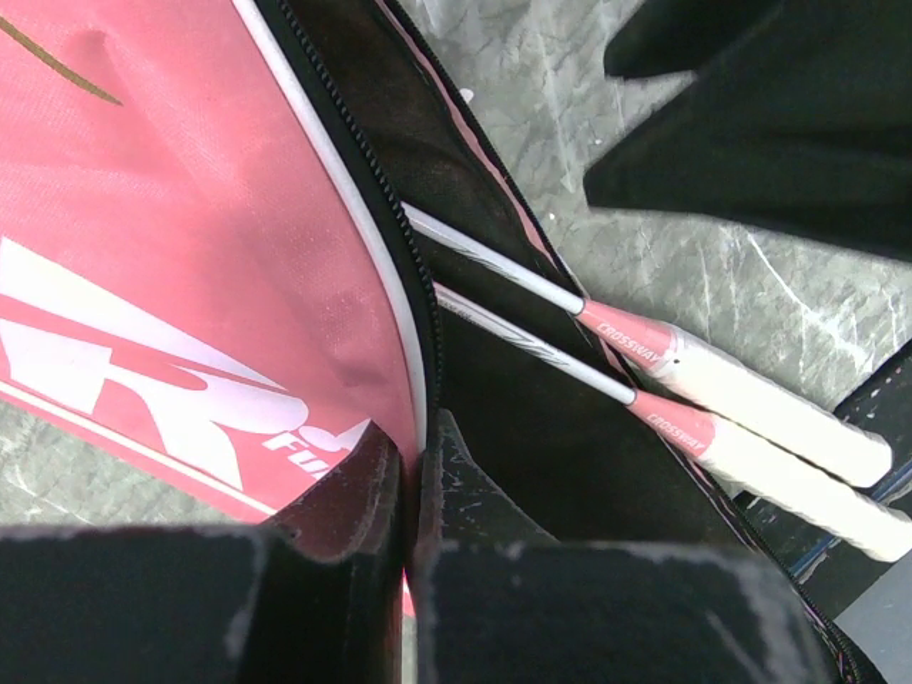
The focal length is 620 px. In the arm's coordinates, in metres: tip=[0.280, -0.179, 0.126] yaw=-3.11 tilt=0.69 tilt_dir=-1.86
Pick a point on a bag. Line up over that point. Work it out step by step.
Bag: pixel (133, 250)
Spot straight below the gripper: (367, 324)
Error right in the image: about -0.079 m
Error up in the image: about 0.036 m
Image right, in the arm's axes = (cos(yaw), sin(yaw)) = (cos(-3.11), sin(-3.11)) = (-1.000, -0.032)
Image up, in the arm's axes = (-sin(yaw), cos(yaw)) = (0.032, -1.000)
Move = error right * image right + error up * image up = -0.079 * (-1.000, -0.032) + 0.036 * (0.032, -1.000) = (0.080, -0.033) m
Target = tip + move = (0.280, -0.179) + (0.080, -0.033) = (0.360, -0.212) m
Distance to move = sqrt(0.080^2 + (-0.033)^2) = 0.087 m
Already lined up (within 0.02 m)? 0.087 >= 0.02, so no
